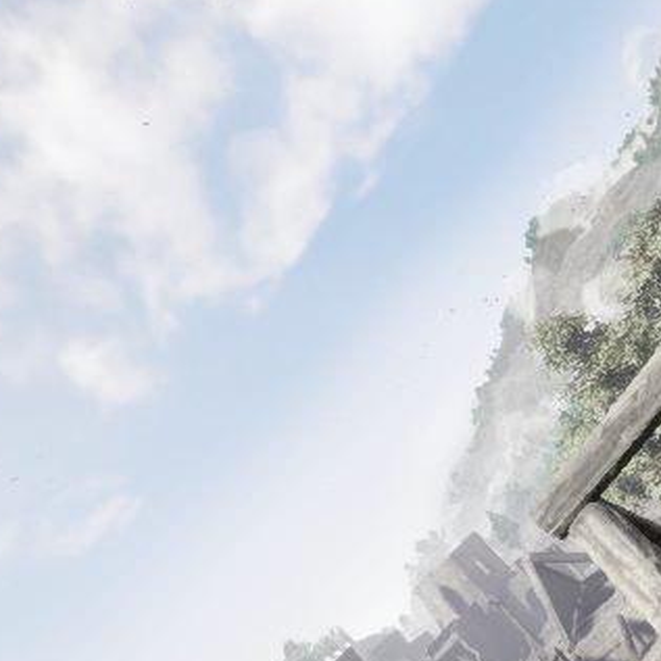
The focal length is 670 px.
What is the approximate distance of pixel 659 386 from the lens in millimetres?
5623

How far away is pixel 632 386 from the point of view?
583cm

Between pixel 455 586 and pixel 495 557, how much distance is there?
5.71 m

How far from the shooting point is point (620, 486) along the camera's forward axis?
1902cm

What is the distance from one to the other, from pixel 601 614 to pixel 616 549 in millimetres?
22479

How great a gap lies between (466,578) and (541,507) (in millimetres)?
56255

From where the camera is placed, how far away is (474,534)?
6221cm

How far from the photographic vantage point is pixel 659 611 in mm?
4416

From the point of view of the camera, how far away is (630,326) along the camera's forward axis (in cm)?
1723

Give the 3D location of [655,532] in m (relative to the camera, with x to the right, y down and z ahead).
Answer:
(3.53, 2.20, 6.57)

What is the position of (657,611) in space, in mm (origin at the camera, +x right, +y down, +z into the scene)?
(2433, 2095, 4432)

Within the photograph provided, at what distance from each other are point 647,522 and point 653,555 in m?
1.85

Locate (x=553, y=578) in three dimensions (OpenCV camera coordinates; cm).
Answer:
(1032, 1149, 2842)

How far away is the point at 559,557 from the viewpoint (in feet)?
90.5

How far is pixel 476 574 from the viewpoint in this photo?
190ft

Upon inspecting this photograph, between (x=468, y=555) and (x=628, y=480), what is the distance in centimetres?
4345

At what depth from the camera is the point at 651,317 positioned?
726 inches
